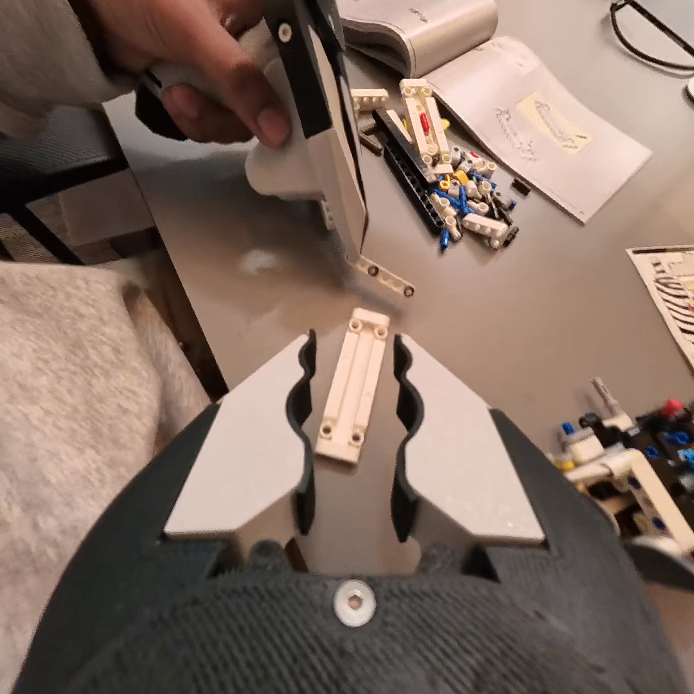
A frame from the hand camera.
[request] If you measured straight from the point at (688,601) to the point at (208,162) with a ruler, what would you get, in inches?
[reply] about 15 in
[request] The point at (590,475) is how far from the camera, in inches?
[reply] about 5 in
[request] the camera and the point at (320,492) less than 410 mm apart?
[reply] yes
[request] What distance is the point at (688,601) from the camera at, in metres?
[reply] about 0.16 m
